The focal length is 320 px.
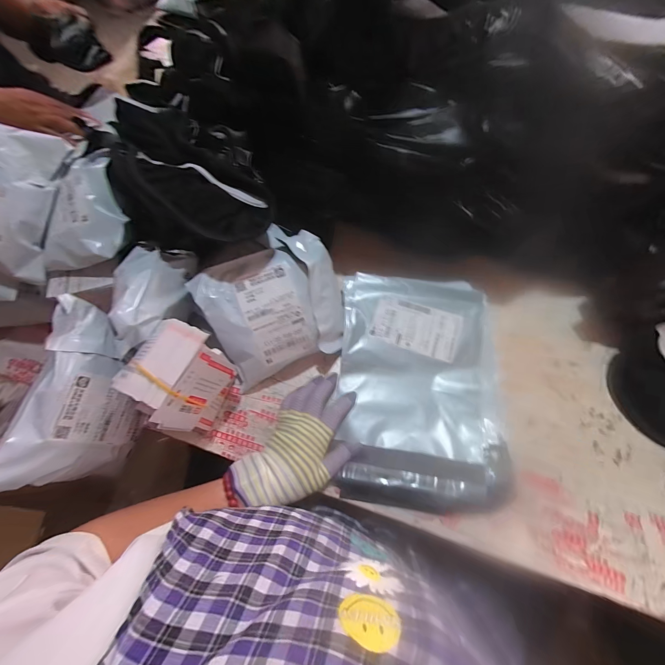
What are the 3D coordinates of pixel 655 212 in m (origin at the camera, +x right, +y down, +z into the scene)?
(0.441, -0.164, 0.430)

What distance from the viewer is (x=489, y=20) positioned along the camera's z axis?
0.367 meters

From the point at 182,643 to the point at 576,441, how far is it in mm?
492

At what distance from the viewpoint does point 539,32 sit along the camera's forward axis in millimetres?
368

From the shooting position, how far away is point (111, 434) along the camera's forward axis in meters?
0.379

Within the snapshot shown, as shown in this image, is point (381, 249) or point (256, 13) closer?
point (256, 13)

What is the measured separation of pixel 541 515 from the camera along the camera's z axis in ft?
1.305

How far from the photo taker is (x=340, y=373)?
1.513ft

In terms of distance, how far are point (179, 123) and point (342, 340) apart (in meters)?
0.375

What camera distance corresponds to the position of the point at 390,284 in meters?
0.502

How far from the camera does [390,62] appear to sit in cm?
44.6

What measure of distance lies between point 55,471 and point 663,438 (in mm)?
753

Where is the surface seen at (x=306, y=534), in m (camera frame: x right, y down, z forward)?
(-0.023, 0.176, 0.274)

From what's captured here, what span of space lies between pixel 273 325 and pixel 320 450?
0.551ft

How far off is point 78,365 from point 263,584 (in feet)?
0.974

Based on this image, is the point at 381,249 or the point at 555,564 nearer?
the point at 555,564

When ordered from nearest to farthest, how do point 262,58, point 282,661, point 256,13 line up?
point 282,661, point 256,13, point 262,58

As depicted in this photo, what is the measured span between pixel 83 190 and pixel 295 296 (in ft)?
1.069

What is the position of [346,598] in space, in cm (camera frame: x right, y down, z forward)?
(1.0, 18.1, 21.4)

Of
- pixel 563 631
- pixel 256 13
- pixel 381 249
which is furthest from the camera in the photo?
pixel 563 631

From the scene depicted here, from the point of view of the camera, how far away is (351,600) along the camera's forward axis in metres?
0.213

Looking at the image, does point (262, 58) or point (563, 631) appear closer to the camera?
point (262, 58)

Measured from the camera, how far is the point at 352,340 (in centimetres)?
47.1
